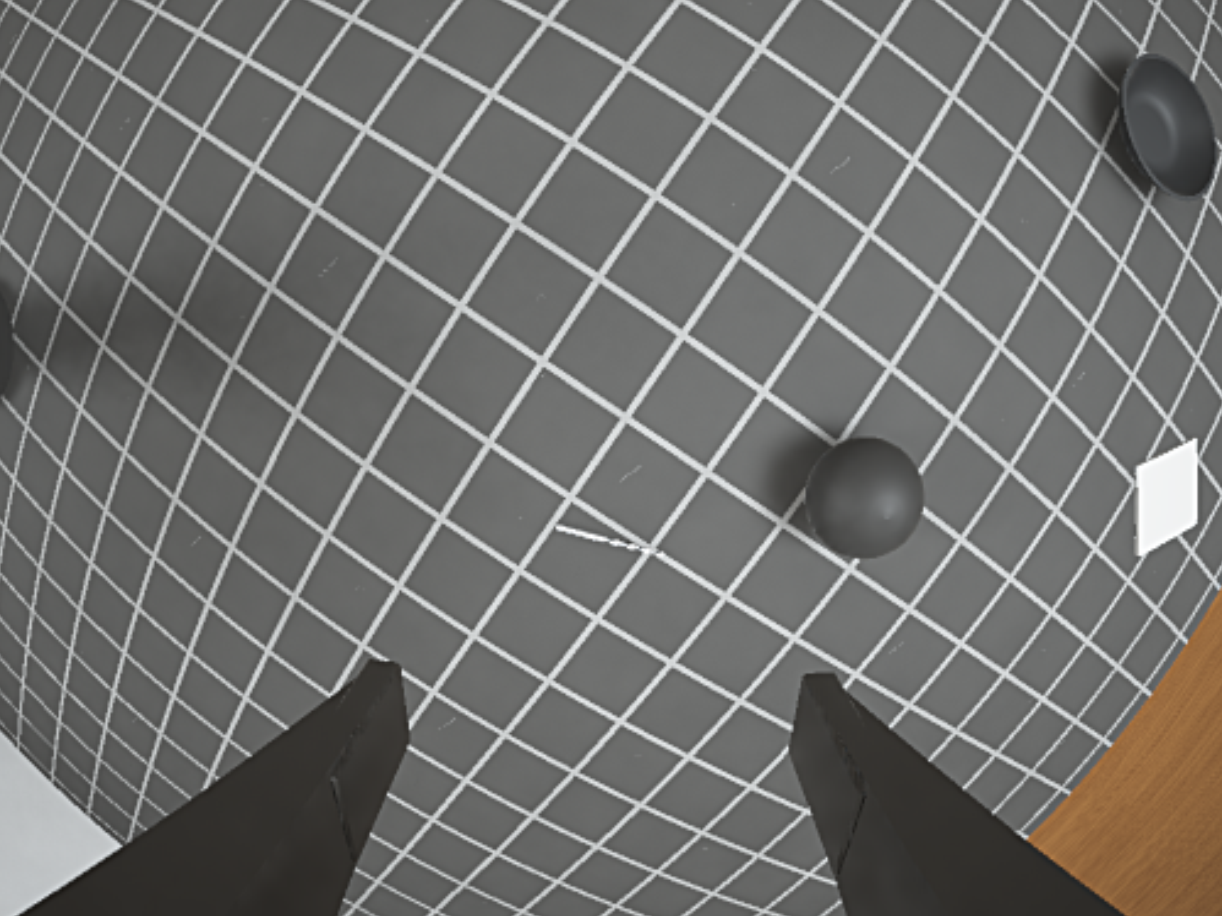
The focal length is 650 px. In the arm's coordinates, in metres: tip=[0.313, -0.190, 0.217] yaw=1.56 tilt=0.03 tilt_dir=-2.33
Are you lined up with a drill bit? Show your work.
Drill bit: at (598, 537)
Spot straight below the gripper: (616, 460)
Error right in the picture ≈ -0.008 m
Error up in the picture ≈ -0.039 m
Picture right, in the arm's axes = (cos(yaw), sin(yaw)) = (cos(1.56), sin(1.56)) = (0.011, 1.000)
Picture up, in the arm's axes = (-sin(yaw), cos(yaw)) = (-1.000, 0.011)
Move = error right * picture right + error up * picture up = -0.008 * (0.011, 1.000) + (-0.039) * (-1.000, 0.011) = (0.039, -0.008) m
Target = tip + move = (0.313, -0.190) + (0.039, -0.008) = (0.352, -0.198) m
Distance to move = sqrt(0.039^2 + (-0.008)^2) = 0.040 m
Lined up (within 0.02 m)? 0.040 >= 0.02, so no
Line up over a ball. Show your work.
Ball: at (865, 498)
Spot straight below the gripper: (616, 460)
Error right in the picture ≈ 0.106 m
Error up in the picture ≈ -0.002 m
Picture right, in the arm's axes = (cos(yaw), sin(yaw)) = (cos(1.56), sin(1.56)) = (0.011, 1.000)
Picture up, in the arm's axes = (-sin(yaw), cos(yaw)) = (-1.000, 0.011)
Move = error right * picture right + error up * picture up = 0.106 * (0.011, 1.000) + (-0.002) * (-1.000, 0.011) = (0.003, 0.106) m
Target = tip + move = (0.313, -0.190) + (0.003, 0.106) = (0.316, -0.084) m
Distance to move = sqrt(0.003^2 + 0.106^2) = 0.106 m
Already lined up (within 0.02 m)? 0.106 >= 0.02, so no
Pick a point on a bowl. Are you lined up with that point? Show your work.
Bowl: at (1166, 128)
Spot straight below the gripper: (616, 460)
Error right in the picture ≈ 0.340 m
Error up in the picture ≈ 0.211 m
Picture right, in the arm's axes = (cos(yaw), sin(yaw)) = (cos(1.56), sin(1.56)) = (0.011, 1.000)
Picture up, in the arm's axes = (-sin(yaw), cos(yaw)) = (-1.000, 0.011)
Move = error right * picture right + error up * picture up = 0.340 * (0.011, 1.000) + 0.211 * (-1.000, 0.011) = (-0.207, 0.342) m
Target = tip + move = (0.313, -0.190) + (-0.207, 0.342) = (0.106, 0.152) m
Distance to move = sqrt((-0.207)^2 + 0.342^2) = 0.400 m
Lined up (within 0.02 m)? 0.400 >= 0.02, so no
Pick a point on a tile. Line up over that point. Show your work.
Tile: at (1166, 495)
Spot straight below the gripper: (616, 460)
Error right in the picture ≈ 0.354 m
Error up in the picture ≈ -0.021 m
Picture right, in the arm's axes = (cos(yaw), sin(yaw)) = (cos(1.56), sin(1.56)) = (0.011, 1.000)
Picture up, in the arm's axes = (-sin(yaw), cos(yaw)) = (-1.000, 0.011)
Move = error right * picture right + error up * picture up = 0.354 * (0.011, 1.000) + (-0.021) * (-1.000, 0.011) = (0.025, 0.354) m
Target = tip + move = (0.313, -0.190) + (0.025, 0.354) = (0.338, 0.164) m
Distance to move = sqrt(0.025^2 + 0.354^2) = 0.355 m
Already lined up (within 0.02 m)? 0.355 >= 0.02, so no
